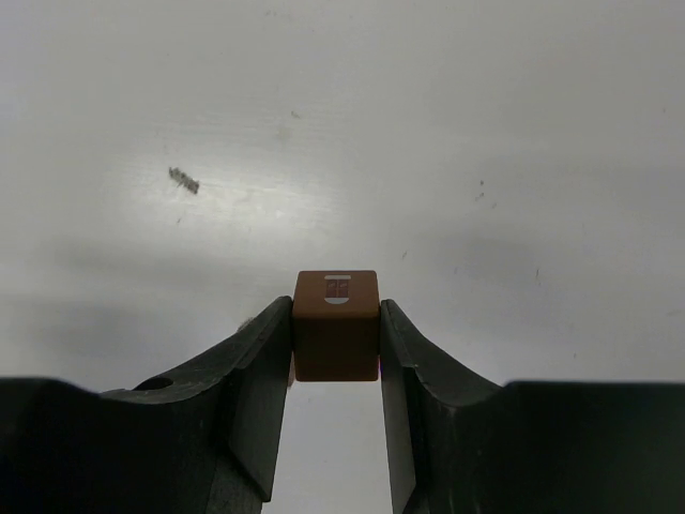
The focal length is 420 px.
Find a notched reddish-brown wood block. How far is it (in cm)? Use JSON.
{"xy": [336, 305], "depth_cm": 13.9}
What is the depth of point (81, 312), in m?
0.393
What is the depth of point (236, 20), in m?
0.352
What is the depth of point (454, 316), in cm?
37.3
